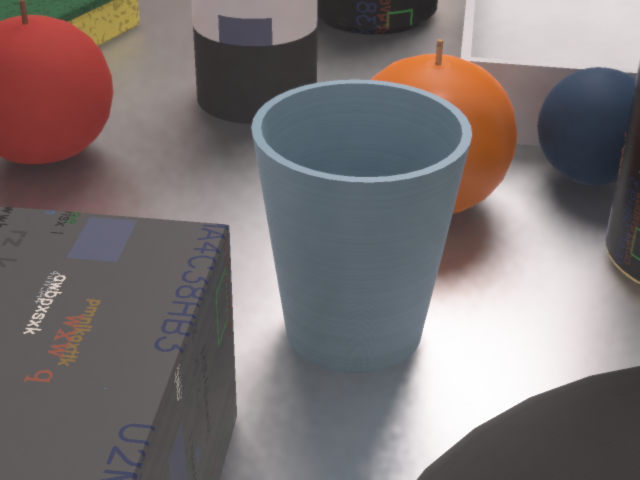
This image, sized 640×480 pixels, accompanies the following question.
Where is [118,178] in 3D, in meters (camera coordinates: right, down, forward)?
(-0.088, -0.027, 0.468)

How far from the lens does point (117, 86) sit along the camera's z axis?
1.789 ft

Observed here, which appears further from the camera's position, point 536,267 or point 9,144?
point 9,144

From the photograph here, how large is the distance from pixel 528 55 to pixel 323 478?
32.6 cm

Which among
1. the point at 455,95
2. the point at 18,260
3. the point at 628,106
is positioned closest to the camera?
the point at 18,260

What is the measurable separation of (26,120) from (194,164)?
7.7cm

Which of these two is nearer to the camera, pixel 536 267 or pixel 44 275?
pixel 44 275

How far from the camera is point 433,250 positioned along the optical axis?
34.1cm

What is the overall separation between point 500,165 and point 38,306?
0.696 feet

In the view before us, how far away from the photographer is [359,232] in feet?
1.054

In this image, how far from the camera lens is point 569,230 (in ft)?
1.437

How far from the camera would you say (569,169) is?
1.482 ft

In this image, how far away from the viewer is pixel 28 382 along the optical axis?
0.245m

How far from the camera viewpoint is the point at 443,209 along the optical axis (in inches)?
13.03

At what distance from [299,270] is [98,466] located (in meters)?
0.130

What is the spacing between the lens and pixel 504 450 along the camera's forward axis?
0.313 metres

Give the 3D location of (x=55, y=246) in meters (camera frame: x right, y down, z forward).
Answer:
(-0.072, 0.002, 0.291)
